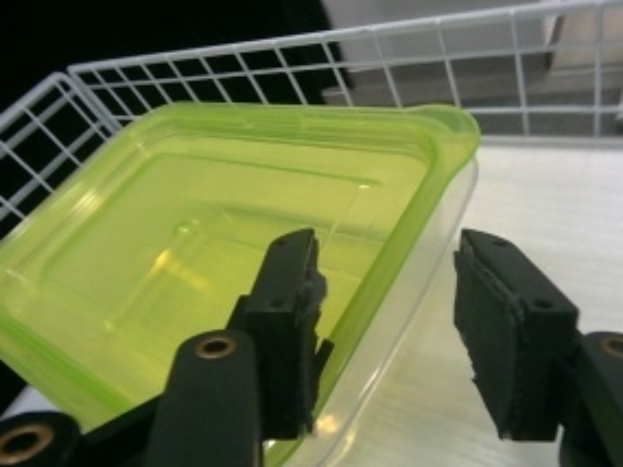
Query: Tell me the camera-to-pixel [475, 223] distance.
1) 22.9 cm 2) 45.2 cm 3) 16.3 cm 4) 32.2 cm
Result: 3)
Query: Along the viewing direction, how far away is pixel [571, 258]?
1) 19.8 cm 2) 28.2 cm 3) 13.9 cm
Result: 3)
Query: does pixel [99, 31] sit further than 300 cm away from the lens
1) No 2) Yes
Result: 1)
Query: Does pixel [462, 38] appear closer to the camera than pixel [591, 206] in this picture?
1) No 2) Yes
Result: 1)
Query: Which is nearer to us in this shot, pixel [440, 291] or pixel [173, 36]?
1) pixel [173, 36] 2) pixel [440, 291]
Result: 2)
